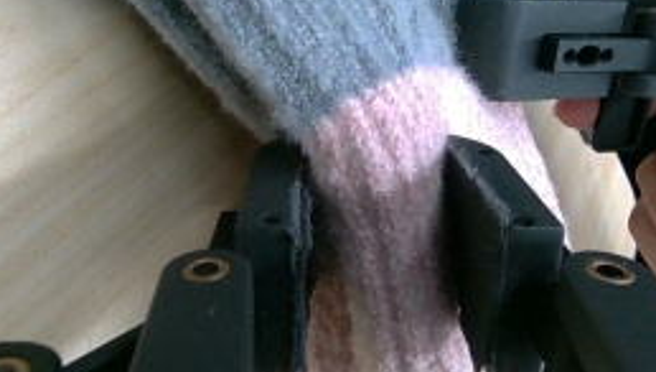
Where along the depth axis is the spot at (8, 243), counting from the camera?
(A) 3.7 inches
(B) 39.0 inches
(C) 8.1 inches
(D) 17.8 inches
(A) 3.7 inches
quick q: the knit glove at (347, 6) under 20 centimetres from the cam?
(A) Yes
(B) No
(A) Yes
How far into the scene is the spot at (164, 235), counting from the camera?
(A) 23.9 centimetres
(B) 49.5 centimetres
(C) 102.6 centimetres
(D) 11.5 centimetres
(D) 11.5 centimetres
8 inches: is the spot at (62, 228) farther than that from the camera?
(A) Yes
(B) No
(B) No
